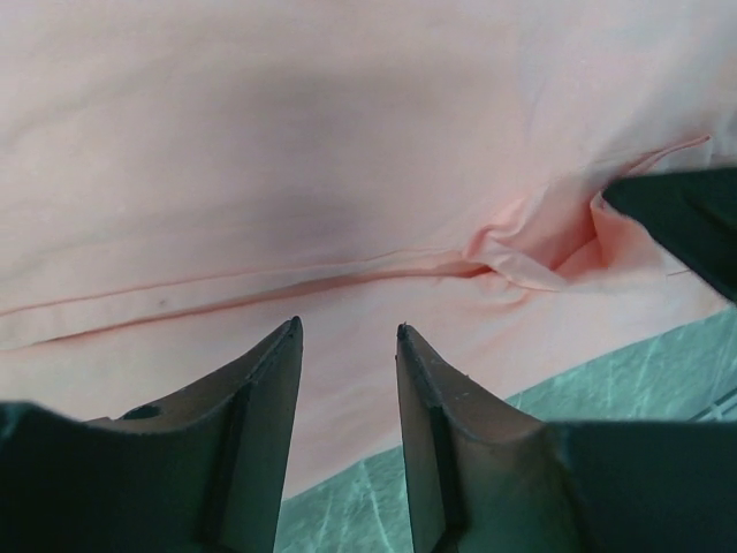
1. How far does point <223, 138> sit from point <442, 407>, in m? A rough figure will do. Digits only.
0.13
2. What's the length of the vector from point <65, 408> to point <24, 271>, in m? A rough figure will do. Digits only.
0.05
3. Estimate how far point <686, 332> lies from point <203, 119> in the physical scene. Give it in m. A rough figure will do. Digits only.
0.41
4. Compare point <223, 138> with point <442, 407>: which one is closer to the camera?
point <442, 407>
